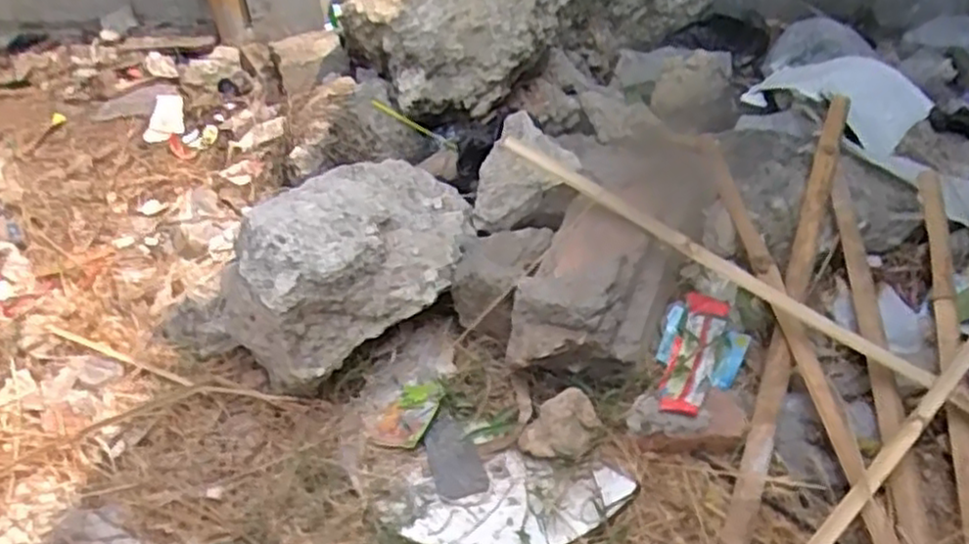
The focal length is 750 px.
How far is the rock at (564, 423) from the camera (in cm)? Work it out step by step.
Edges: (581, 389), (536, 457)
Physical span ≈ 9.7 cm
Span in the image = √((581 - 536)² + (457 - 389)²) = 82 px
Distance from the camera = focal length × physical span / span in the image = 750 × 9.7 / 82 = 88.7 cm
